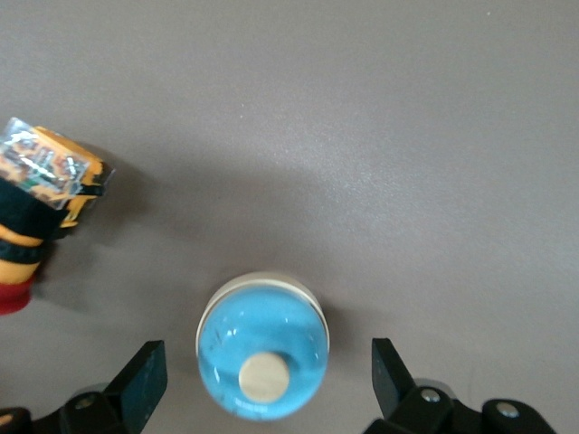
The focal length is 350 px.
1. depth from camera for the blue bell at (261, 354)
(in cm) Leave out the unit.
13.6
2. What's the distance from my viewpoint to the spot at pixel (22, 303)? (in cm) Leave out the unit.
15.3
3. I'd like to know the distance between the blue bell at (261, 354) and the spot at pixel (174, 162). (in cm) Leave out the unit.
9.7
